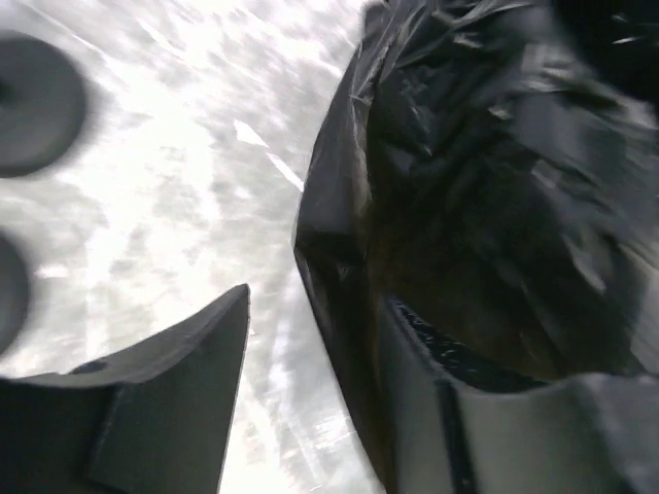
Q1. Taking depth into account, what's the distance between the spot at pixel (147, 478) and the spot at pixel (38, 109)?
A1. It's about 31.8 centimeters.

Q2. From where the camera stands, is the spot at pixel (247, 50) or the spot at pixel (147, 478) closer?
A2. The spot at pixel (147, 478), by the look of it.

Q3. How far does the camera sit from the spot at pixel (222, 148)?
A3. That's 32.0 centimeters.

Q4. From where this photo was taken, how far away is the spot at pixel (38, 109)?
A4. It's about 29.3 centimeters away.

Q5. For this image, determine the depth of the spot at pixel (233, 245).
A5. That's 31.0 centimeters.

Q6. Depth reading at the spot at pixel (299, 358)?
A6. About 30.3 centimeters.

